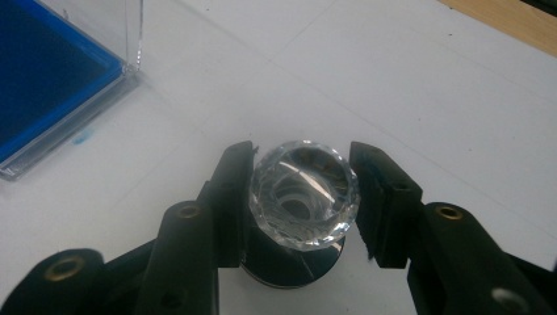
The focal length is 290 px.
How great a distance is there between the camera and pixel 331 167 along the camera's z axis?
0.297ft

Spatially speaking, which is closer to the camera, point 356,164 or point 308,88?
point 356,164

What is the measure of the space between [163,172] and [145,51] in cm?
9.4

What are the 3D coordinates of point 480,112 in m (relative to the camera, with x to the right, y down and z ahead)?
(0.141, -0.031, 0.197)

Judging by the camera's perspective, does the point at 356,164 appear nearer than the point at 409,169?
Yes

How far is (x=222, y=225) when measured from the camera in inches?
3.06

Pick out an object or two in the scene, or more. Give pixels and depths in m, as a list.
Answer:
- crystal-topped stamp (302, 193): 0.090 m

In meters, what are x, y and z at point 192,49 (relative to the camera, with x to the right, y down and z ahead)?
(-0.060, -0.076, 0.200)

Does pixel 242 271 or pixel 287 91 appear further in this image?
pixel 287 91

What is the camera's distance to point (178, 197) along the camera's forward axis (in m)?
0.153

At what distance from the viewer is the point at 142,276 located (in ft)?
0.209

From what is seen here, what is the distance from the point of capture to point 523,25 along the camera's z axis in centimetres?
27.0

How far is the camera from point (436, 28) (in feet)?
0.760

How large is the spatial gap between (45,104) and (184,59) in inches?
3.31

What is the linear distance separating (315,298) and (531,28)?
0.320 metres

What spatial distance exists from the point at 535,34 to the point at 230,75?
28.8cm

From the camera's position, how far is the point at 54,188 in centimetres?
14.9

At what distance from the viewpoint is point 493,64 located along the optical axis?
0.717 feet
